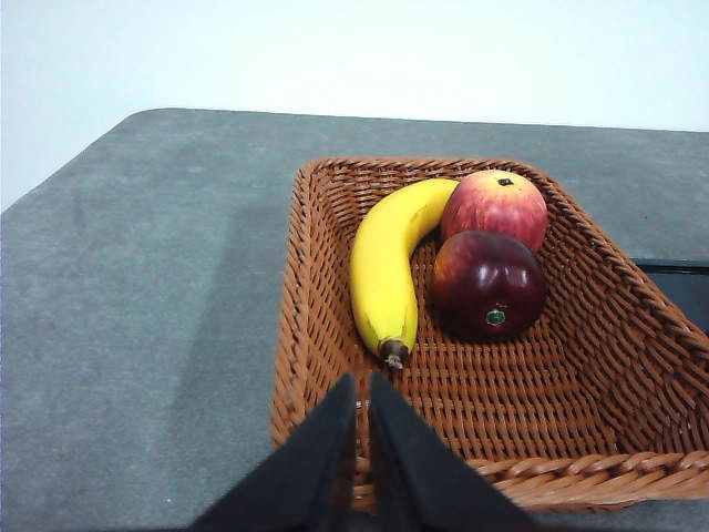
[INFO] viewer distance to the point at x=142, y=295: 0.33 meters.
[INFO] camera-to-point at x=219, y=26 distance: 0.63 meters.
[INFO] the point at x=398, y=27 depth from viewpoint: 0.64 meters.
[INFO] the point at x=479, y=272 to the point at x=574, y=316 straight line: 0.07 meters.
